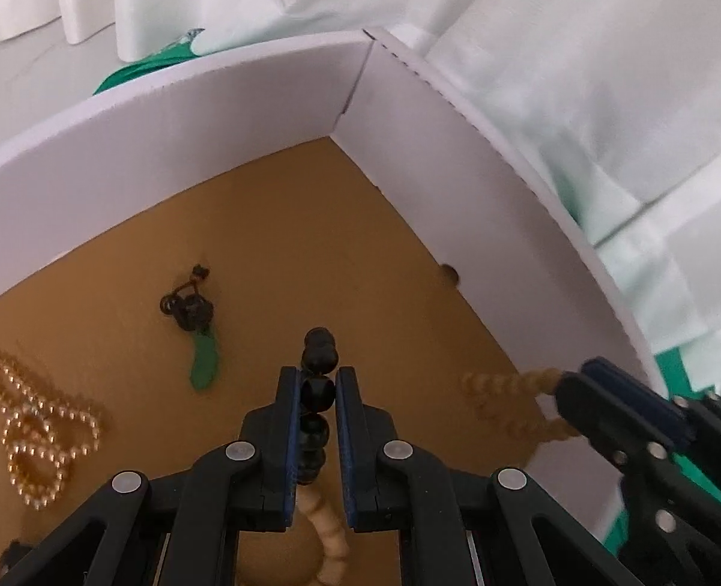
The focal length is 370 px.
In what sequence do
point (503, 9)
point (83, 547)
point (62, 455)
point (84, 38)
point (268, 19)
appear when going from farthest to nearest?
point (84, 38), point (268, 19), point (503, 9), point (62, 455), point (83, 547)

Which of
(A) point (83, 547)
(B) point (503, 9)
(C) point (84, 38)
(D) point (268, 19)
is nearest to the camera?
(A) point (83, 547)

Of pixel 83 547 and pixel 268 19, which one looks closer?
pixel 83 547

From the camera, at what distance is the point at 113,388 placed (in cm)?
16.3

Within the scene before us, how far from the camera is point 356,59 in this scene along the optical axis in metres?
0.21

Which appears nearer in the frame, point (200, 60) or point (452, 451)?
point (200, 60)

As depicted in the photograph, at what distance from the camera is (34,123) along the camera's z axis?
209 mm

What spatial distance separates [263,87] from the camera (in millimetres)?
183

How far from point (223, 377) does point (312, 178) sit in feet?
0.49

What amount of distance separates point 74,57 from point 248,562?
19.01 inches

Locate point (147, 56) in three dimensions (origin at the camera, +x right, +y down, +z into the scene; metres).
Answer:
(-0.207, -0.240, 0.269)

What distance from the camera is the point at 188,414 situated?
173 mm

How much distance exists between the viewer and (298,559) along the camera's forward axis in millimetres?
160

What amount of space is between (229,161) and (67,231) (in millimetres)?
115

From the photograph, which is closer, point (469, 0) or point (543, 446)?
point (469, 0)

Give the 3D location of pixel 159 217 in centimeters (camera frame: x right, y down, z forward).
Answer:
(-12.6, -4.8, 20.5)

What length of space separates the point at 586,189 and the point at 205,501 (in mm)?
357

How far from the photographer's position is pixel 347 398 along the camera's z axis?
0.10 m

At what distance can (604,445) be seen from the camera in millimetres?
96

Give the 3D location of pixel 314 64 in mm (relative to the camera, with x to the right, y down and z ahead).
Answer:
(-24, -137, 190)

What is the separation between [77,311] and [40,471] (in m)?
0.10

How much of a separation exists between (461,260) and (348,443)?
7.35 inches

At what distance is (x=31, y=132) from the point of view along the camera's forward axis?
10.3 cm
